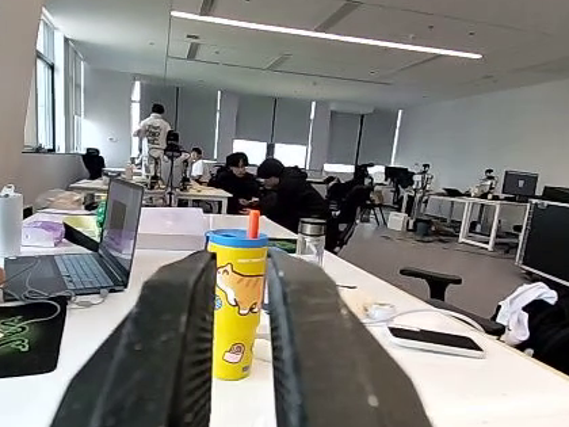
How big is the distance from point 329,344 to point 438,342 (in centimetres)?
76.9

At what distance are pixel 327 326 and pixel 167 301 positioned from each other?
27 mm

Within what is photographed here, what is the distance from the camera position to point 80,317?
711mm

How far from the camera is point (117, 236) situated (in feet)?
3.254

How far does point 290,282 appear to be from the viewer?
0.075 meters

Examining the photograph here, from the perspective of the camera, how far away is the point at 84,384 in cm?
5.5

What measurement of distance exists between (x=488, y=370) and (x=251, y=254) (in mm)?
444

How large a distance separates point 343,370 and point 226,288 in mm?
500

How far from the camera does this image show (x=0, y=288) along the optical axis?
2.583 feet

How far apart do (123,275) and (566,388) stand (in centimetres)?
83.8

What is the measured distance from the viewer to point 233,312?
548mm

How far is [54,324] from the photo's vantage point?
667mm

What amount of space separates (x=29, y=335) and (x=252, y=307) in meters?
0.380

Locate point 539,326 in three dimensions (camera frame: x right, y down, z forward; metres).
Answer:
(0.832, 0.374, 1.444)

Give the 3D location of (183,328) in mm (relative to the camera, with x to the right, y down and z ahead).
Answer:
(-16, 18, 62)

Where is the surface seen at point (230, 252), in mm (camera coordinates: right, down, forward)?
(-71, 53, 539)

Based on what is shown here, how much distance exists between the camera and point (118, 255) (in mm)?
961

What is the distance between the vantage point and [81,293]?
81.8cm
